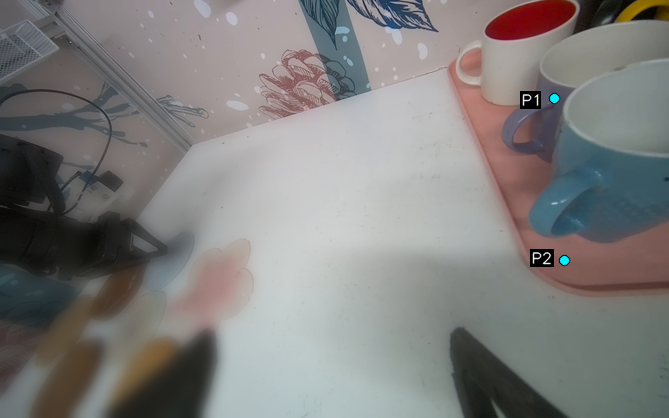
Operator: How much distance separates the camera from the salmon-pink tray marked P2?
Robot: 19.4 cm
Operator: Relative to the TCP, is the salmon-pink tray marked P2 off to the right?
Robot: yes
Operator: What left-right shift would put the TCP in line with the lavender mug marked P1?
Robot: right by 18.9 cm
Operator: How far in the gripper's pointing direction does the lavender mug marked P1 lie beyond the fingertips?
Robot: 15.1 cm
